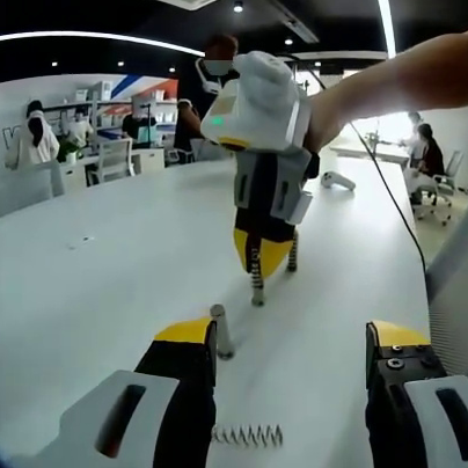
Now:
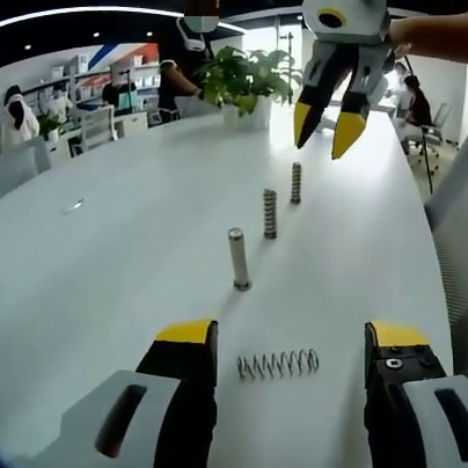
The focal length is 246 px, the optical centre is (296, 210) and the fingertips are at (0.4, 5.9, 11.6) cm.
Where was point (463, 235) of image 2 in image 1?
[462, 299]
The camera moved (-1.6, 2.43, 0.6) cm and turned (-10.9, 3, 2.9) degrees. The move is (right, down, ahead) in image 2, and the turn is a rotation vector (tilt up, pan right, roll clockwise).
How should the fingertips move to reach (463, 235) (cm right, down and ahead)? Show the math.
In image 1: (462, 299)
Lens distortion: too large to triangulate
Estimated depth ~ 25.4 cm
Right of the camera ~ 20.8 cm
Down from the camera ~ 3.1 cm
From the fingertips = (right, down, depth) - fingertips = (20.8, 3.1, 25.4) - (0.4, 5.9, 11.6) = (20.4, -2.8, 13.8) cm
Would closing now pinch that exact spot? no
